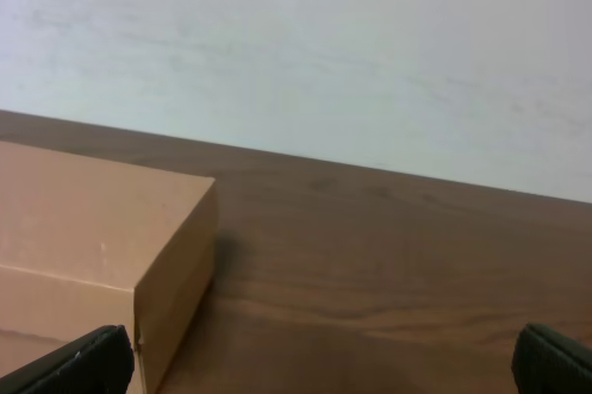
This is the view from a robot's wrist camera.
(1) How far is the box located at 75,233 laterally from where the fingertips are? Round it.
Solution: Roughly 5 inches left for the box located at 75,233.
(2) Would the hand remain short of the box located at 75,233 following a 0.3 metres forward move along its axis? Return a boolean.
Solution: false
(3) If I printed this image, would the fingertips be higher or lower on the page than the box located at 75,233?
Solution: In the image, the fingertips appear lower than the box located at 75,233.
